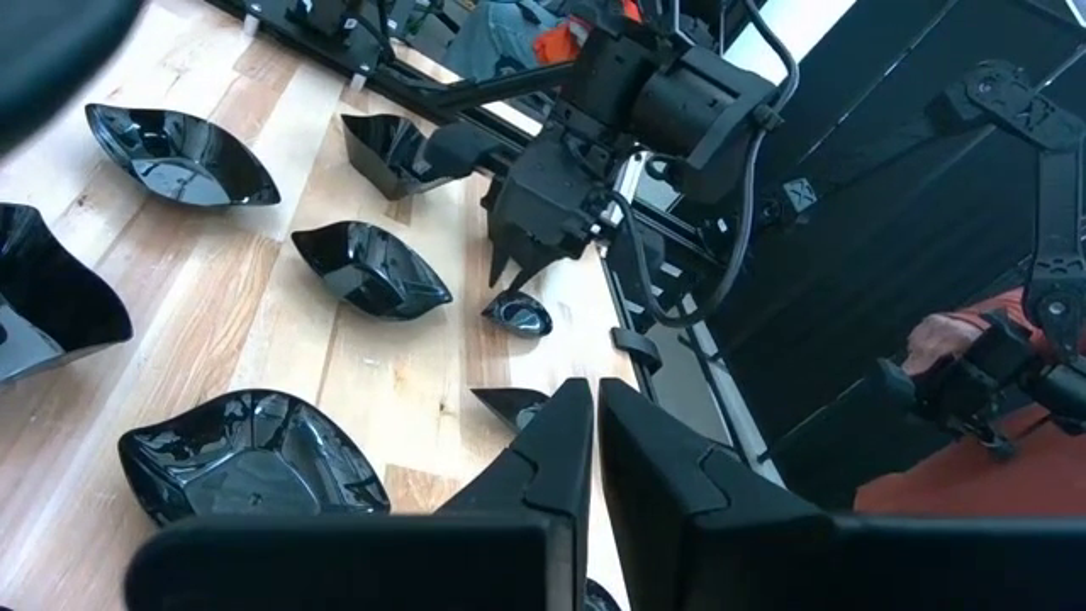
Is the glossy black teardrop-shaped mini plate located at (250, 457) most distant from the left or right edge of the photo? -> right
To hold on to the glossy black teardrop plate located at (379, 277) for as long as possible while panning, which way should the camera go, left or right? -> left
